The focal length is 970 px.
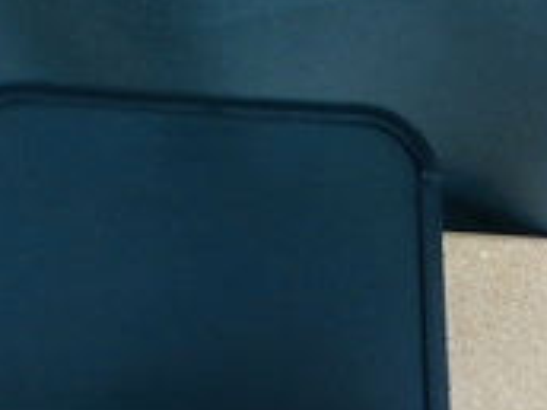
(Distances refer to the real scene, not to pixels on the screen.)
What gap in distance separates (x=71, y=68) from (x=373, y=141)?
240mm

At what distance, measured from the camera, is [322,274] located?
220mm

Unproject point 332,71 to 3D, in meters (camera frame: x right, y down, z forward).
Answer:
(0.026, -0.060, 0.430)

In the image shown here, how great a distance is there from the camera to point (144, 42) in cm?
40.3

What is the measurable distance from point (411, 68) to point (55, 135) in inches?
9.14

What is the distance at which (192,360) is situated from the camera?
0.21m

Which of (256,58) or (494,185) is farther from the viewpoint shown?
(494,185)

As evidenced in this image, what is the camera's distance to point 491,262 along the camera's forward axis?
551mm

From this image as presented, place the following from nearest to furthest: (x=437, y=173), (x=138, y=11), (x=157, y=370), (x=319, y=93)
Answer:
(x=157, y=370) → (x=437, y=173) → (x=138, y=11) → (x=319, y=93)

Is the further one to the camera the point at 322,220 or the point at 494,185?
the point at 494,185

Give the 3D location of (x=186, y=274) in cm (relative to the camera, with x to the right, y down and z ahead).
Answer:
(-1.9, 1.5, 21.8)

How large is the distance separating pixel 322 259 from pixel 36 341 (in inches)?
2.53

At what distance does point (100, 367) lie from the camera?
0.21m

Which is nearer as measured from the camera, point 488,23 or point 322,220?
point 322,220

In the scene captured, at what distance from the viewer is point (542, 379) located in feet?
1.72

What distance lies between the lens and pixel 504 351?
20.90 inches

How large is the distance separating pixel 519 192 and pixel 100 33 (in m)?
0.24

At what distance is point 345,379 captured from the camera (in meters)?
0.21

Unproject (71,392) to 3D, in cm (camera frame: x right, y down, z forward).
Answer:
(-4.2, 3.9, 20.7)

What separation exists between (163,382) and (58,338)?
24 millimetres

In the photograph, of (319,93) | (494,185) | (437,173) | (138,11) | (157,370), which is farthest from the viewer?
(494,185)

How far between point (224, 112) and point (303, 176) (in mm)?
25

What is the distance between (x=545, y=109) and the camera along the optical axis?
0.43 metres
